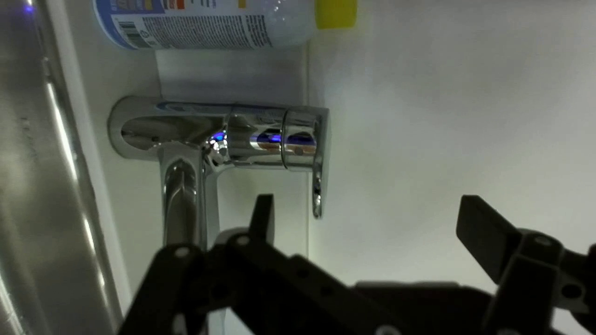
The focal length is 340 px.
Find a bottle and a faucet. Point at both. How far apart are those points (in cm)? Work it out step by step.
Bottle: at (205, 28), depth ≈ 25.7 cm
Faucet: at (251, 137), depth ≈ 27.1 cm
Gap in the image plane ≈ 8.8 cm
Depth gap = 27.1 − 25.7 = 1.4 cm
Straight-line distance = √(gap in the image plane² + depth gap²) = √(8.8² + 1.4²) = 8.9 cm
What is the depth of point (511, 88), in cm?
30.4
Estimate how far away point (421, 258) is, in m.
0.384
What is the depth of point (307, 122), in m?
0.265
